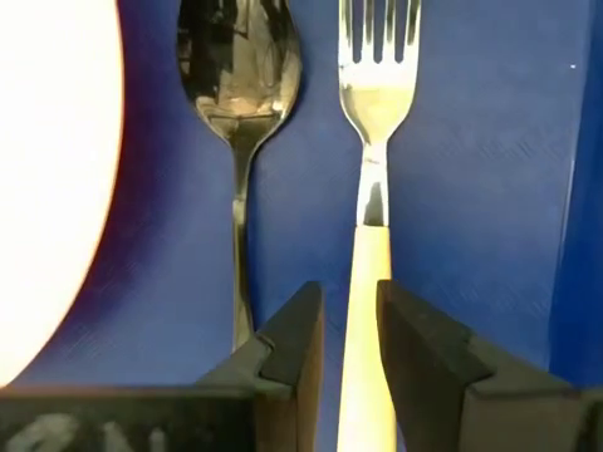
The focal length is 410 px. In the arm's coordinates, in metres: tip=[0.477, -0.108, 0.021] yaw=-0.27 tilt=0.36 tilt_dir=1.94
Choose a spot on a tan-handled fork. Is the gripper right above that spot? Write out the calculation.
Tan-handled fork: pixel (378, 97)
Going straight down, the gripper lands at: (360, 287)
Error right in the picture ≈ 0.004 m
Error up in the picture ≈ 0.056 m
Picture right, in the arm's axes = (cos(yaw), sin(yaw)) = (cos(-0.27), sin(-0.27)) = (0.964, -0.267)
Picture up, in the arm's axes = (-sin(yaw), cos(yaw)) = (0.267, 0.964)
Move = error right * picture right + error up * picture up = 0.004 * (0.964, -0.267) + 0.056 * (0.267, 0.964) = (0.019, 0.053) m
Goal = tip + move = (0.477, -0.108) + (0.019, 0.053) = (0.496, -0.055) m
Length of the move = sqrt(0.019^2 + 0.053^2) = 0.056 m
Lined up (within 0.02 m)? 0.056 >= 0.02, so no
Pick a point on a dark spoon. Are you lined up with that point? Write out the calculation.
Dark spoon: pixel (235, 63)
Going straight down, the gripper lands at: (360, 287)
Error right in the picture ≈ -0.037 m
Error up in the picture ≈ 0.067 m
Picture right, in the arm's axes = (cos(yaw), sin(yaw)) = (cos(-0.27), sin(-0.27)) = (0.964, -0.267)
Picture up, in the arm's axes = (-sin(yaw), cos(yaw)) = (0.267, 0.964)
Move = error right * picture right + error up * picture up = -0.037 * (0.964, -0.267) + 0.067 * (0.267, 0.964) = (-0.018, 0.074) m
Goal = tip + move = (0.477, -0.108) + (-0.018, 0.074) = (0.459, -0.034) m
Length of the move = sqrt((-0.018)^2 + 0.074^2) = 0.076 m
Lined up (within 0.02 m)? 0.076 >= 0.02, so no
